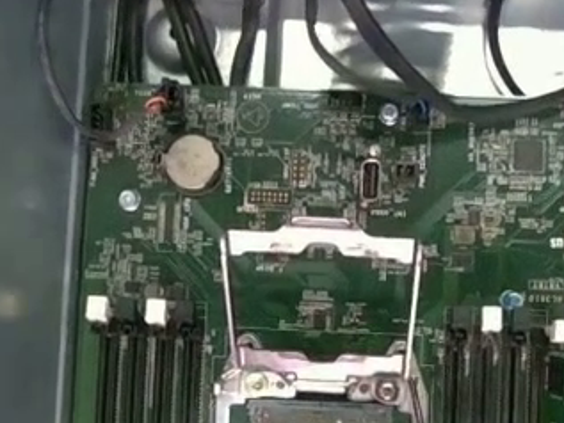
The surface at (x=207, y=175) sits 25.9 centimetres from the camera.
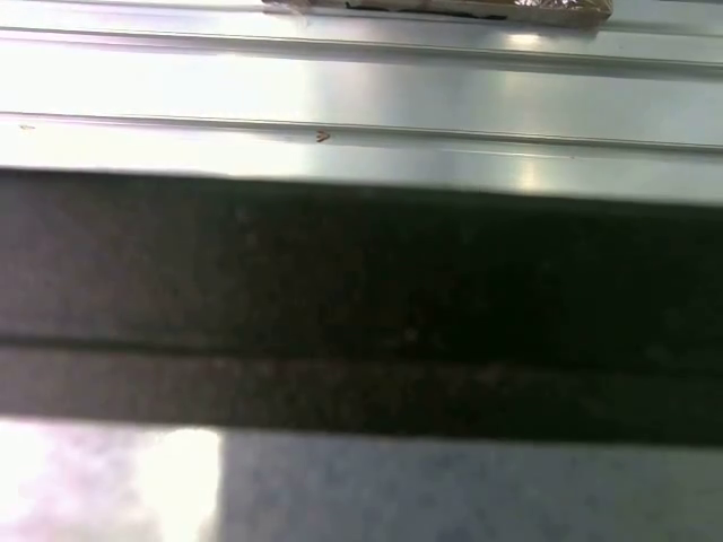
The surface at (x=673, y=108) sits 20.3 centimetres from the camera.
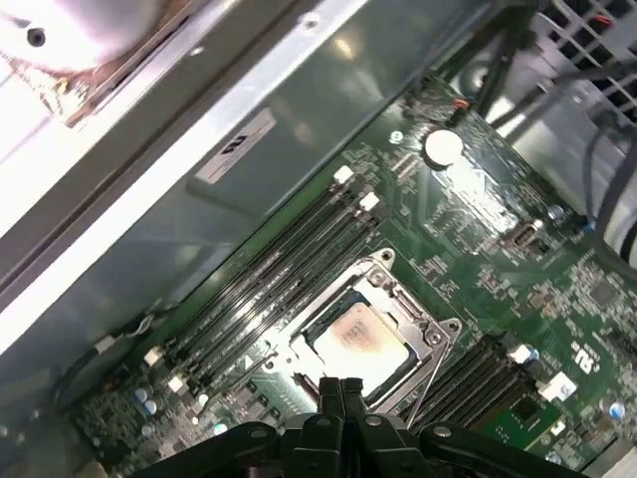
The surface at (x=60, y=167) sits 27.0 centimetres from the camera.
